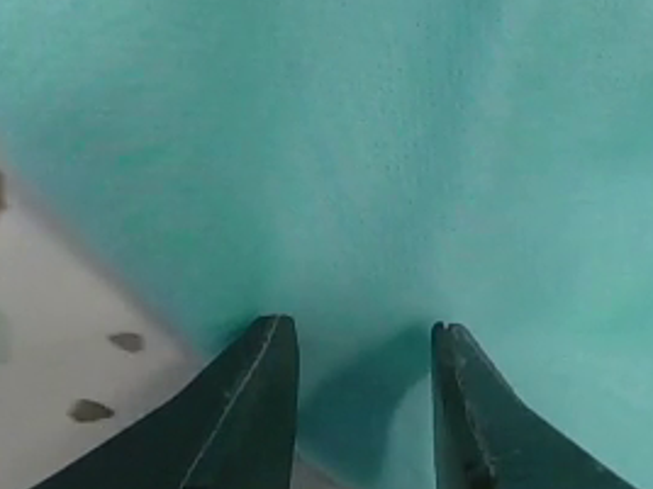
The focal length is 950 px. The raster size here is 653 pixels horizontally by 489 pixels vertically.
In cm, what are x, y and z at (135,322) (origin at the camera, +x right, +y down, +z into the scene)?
(-2.9, 1.2, 15.0)

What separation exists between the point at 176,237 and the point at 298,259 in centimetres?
1.9

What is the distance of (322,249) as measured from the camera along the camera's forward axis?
152 mm

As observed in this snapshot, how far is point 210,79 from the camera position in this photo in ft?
0.475

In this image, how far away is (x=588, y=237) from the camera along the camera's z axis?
0.162 m

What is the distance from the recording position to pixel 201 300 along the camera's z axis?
0.492 feet

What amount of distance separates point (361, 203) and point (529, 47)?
0.038 metres

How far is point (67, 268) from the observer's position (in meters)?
0.146

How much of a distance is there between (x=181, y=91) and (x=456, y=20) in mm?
45

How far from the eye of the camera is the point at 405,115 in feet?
0.497

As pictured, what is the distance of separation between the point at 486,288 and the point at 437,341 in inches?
1.14

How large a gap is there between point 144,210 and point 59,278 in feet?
0.053

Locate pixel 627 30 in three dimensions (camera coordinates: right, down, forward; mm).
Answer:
(51, -37, 157)

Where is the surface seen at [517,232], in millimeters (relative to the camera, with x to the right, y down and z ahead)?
(32, -2, 158)

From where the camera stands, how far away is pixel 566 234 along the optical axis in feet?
0.528

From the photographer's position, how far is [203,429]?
0.100 meters

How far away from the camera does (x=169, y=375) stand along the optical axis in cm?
15.2

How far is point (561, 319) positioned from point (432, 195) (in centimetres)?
3.3
